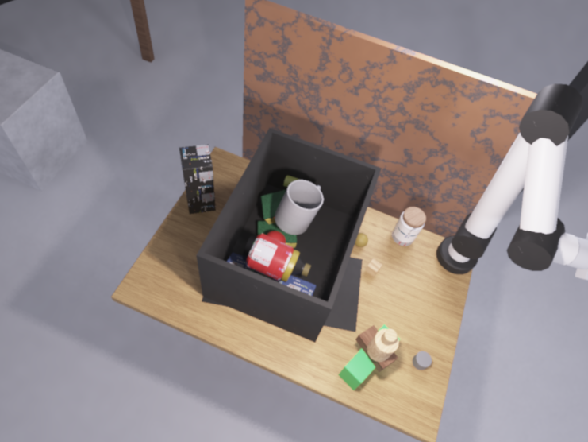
Input: Camera-to-mug at (294, 214) range?
A: 1054 millimeters B: 734 millimeters C: 511 millimeters
Output: A
Input: What's the range from the camera to the jar at (409, 226)?
A: 1188 millimeters B: 1920 millimeters
Output: A
Input: Where along the depth axis is the block at (373, 267), counting from the camera?
A: 678 millimeters B: 1189 millimeters
Output: B
